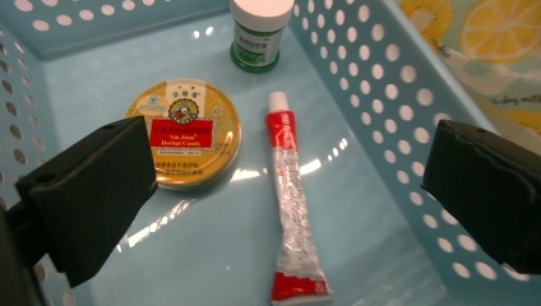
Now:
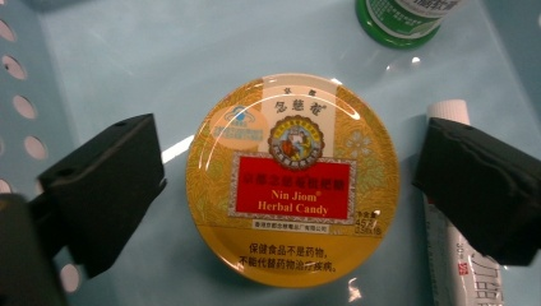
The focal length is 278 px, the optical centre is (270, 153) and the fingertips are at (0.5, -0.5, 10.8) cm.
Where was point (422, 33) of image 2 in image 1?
[264, 63]
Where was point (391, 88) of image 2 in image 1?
[252, 93]
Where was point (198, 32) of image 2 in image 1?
[138, 68]
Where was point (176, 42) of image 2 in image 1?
[125, 74]
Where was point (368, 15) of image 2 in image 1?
[234, 56]
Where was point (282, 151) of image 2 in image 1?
[176, 115]
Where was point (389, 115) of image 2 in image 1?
[251, 107]
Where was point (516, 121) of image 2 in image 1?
[326, 108]
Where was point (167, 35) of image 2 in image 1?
[120, 70]
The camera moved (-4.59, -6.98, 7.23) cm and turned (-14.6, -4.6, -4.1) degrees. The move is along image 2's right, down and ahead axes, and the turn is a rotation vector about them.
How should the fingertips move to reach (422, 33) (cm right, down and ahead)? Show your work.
Match in image 1: (264, 63)
Lens distortion: small
With the camera's turn undone = (264, 63) rotated by (14.6, 4.6, 4.1) degrees = (297, -24)
Parallax in x = 297 - 422 = -125 px
Pixels from centre = 297 - 270 = 27 px
Depth = (focal length · move right - pixels from centre · move ahead) / parallax = (278 · (-4.59) - 27 · 7.23) / (-125) = (-1276.02 - 195.21) / (-125) = -1471.23 / (-125) = 11.8 cm
Right of the camera = (x - centre x) · depth / focal length = (422 - 270) · 11.8 / 278 = 6.5 cm
Down from the camera = (y - centre y) · depth / focal length = (33 - 153) · 11.8 / 278 = -5.1 cm
From the fingertips = (right, down, depth) - fingertips = (6.5, -5.1, 11.8) - (0.5, -0.5, 10.8) = (6.0, -4.6, 1.0) cm
Between the fingers? no
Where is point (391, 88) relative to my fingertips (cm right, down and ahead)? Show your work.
Match in image 1: (252, 93)
Lens distortion: small
With the camera's turn undone = (252, 93) rotated by (14.6, 4.6, 4.1) degrees = (281, 12)
Parallax in x = 281 - 391 = -110 px
Pixels from centre = 281 - 270 = 11 px
Depth = (focal length · move right - pixels from centre · move ahead) / parallax = (278 · (-4.59) - 11 · 7.23) / (-110) = (-1276.02 - 79.53) / (-110) = -1355.55 / (-110) = 12.3 cm
Right of the camera = (x - centre x) · depth / focal length = (391 - 270) · 12.3 / 278 = 5.4 cm
Down from the camera = (y - centre y) · depth / focal length = (88 - 153) · 12.3 / 278 = -2.9 cm
From the fingertips = (right, down, depth) - fingertips = (5.4, -2.9, 12.3) - (0.5, -0.5, 10.8) = (4.9, -2.4, 1.5) cm
Between the fingers? no
